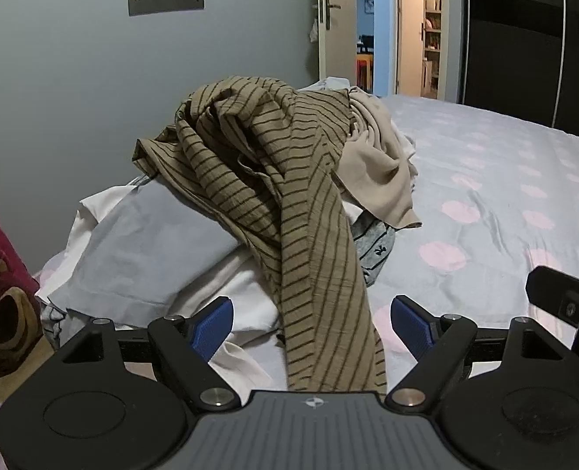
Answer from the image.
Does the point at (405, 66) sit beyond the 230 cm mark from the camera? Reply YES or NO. YES.
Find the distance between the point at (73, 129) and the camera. 87.1 cm.
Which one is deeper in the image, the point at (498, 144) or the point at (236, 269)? The point at (498, 144).
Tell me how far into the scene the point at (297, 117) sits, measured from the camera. 33.2 cm.
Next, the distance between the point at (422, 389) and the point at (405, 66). 387.1 cm.
